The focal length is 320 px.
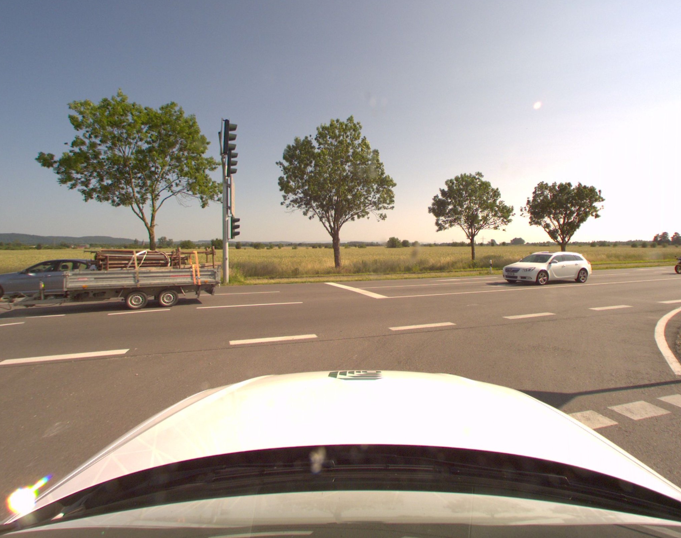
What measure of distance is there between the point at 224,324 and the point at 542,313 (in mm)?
7501

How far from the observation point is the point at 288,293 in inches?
497

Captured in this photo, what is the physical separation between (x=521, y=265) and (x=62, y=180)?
26.7 metres

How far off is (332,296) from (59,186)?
68.6 feet

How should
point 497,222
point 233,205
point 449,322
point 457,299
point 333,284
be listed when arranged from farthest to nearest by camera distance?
point 497,222 → point 233,205 → point 333,284 → point 457,299 → point 449,322

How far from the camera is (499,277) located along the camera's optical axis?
19137mm

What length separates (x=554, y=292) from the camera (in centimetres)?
1181

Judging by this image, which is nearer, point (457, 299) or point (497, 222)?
point (457, 299)

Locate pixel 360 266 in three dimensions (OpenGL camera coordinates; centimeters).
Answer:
(183, 25, -2843)

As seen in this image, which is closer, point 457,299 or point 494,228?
point 457,299

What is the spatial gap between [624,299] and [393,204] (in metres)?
18.1

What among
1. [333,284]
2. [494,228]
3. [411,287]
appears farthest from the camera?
[494,228]

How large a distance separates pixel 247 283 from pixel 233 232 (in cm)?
274

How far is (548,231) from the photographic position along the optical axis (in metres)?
37.6

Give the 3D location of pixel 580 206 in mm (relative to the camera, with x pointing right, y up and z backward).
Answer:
(26767, 6858, -34891)

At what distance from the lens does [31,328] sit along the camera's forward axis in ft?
22.8

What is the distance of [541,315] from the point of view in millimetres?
7654

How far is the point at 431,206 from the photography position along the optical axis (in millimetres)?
34165

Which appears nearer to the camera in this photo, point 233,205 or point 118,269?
point 118,269

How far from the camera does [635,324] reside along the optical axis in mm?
6568

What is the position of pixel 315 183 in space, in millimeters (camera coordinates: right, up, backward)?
(-1890, 6556, -24656)

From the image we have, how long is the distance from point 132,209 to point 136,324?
66.3 ft

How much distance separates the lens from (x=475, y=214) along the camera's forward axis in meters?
32.2
